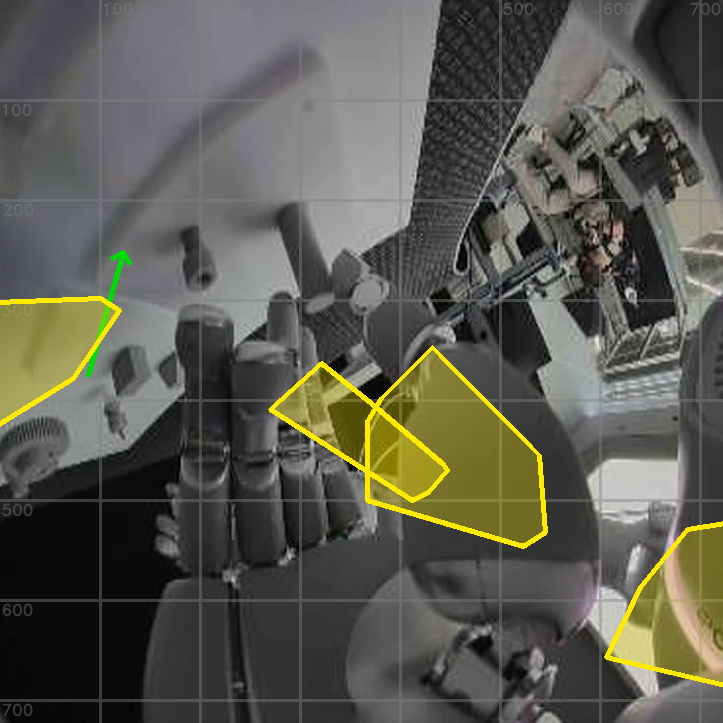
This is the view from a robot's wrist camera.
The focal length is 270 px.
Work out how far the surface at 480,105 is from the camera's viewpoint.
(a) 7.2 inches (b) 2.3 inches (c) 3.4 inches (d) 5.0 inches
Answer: d
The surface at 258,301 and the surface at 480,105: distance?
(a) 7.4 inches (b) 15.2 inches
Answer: a
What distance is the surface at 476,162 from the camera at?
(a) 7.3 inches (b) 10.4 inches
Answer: a
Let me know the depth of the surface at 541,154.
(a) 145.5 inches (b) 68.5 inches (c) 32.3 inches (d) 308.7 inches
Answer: b
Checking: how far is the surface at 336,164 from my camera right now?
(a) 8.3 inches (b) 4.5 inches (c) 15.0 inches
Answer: b
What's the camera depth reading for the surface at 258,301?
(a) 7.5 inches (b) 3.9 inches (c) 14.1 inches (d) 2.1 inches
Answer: a
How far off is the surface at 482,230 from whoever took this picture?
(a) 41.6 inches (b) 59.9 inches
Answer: a
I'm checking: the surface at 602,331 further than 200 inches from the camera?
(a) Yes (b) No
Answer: b
